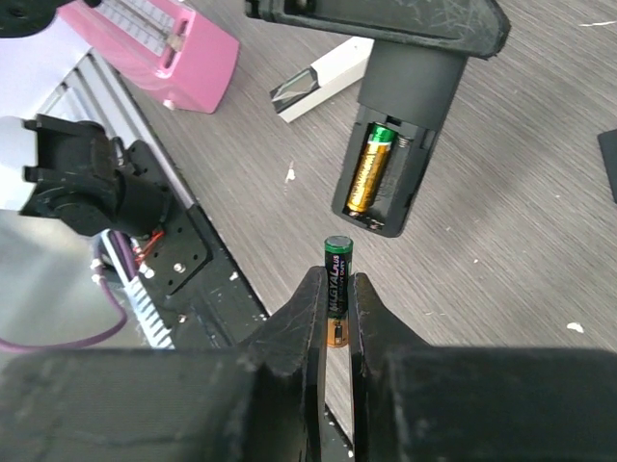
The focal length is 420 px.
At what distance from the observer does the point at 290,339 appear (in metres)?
0.085

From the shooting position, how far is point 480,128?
1.111 ft

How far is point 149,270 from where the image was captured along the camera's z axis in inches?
18.55

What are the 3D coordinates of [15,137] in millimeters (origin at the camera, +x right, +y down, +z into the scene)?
(-227, -73, 345)

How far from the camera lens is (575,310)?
278mm

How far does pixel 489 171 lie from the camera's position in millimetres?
328

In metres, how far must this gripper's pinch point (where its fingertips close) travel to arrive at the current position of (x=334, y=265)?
0.012

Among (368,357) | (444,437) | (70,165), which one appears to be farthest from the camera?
(70,165)

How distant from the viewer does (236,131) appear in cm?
46.9

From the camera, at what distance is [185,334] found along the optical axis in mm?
430

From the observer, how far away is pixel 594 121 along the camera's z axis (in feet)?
0.976

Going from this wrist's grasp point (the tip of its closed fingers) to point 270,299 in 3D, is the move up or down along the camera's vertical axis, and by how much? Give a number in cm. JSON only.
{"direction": "down", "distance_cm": 4.8}

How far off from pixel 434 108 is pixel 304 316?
0.359ft

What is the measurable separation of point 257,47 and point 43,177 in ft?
0.860

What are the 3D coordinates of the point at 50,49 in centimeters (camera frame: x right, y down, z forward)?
(-36.5, -25.9, 62.7)

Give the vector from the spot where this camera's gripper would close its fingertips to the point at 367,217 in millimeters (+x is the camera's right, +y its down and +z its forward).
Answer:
(17, -24, 48)

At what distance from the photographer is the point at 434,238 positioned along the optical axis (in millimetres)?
338

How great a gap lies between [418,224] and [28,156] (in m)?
0.317

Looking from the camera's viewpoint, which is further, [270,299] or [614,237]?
[270,299]

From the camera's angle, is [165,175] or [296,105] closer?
[296,105]

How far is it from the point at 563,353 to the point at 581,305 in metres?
0.302

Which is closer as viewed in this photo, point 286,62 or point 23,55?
point 286,62

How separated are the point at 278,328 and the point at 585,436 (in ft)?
0.225

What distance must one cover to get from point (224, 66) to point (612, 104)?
382 mm

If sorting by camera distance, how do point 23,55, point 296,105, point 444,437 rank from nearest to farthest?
point 444,437, point 296,105, point 23,55

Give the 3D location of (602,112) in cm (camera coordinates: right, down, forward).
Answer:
(22.4, -9.1, 29.7)

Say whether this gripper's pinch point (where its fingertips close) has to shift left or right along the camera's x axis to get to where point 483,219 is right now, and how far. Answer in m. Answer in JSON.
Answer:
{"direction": "right", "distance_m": 0.129}
